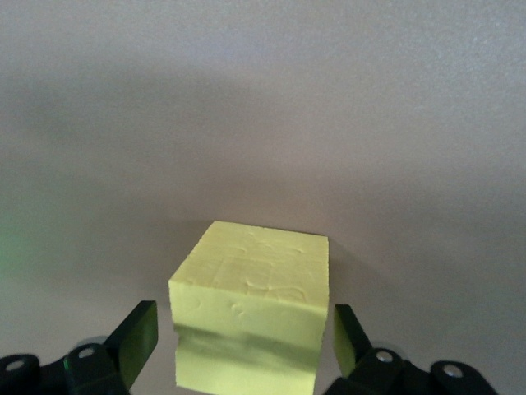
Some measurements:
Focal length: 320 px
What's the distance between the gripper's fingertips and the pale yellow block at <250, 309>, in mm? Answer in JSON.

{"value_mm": 47}

